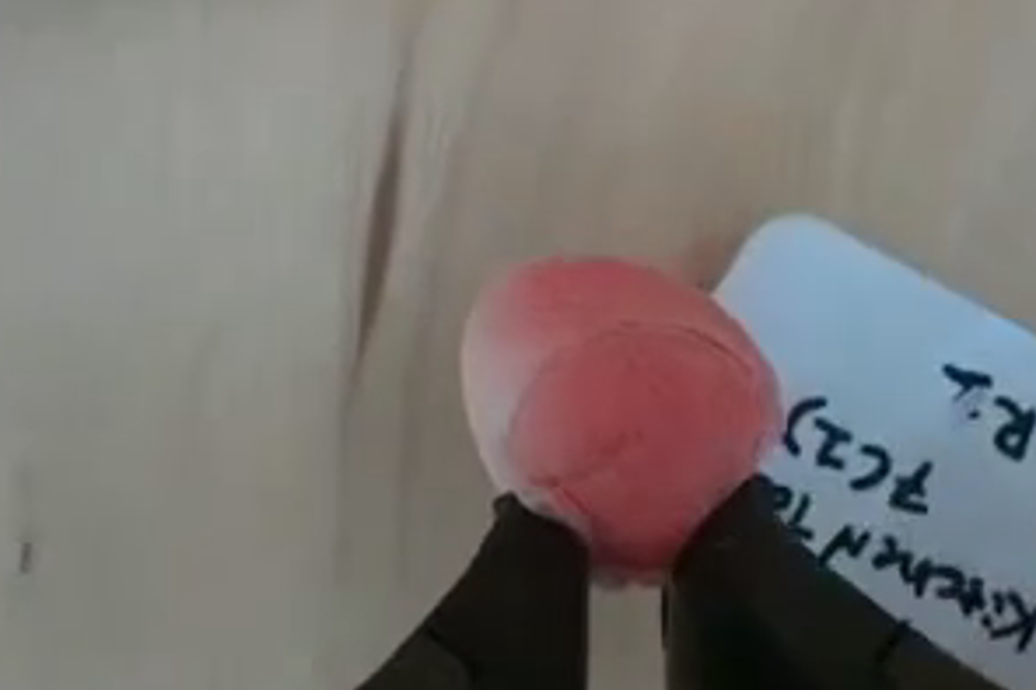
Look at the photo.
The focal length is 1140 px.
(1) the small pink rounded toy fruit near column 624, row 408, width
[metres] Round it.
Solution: 0.03 metres
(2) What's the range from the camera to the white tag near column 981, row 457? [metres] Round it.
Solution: 0.10 metres
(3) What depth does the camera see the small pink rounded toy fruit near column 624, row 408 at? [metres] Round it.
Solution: 0.09 metres
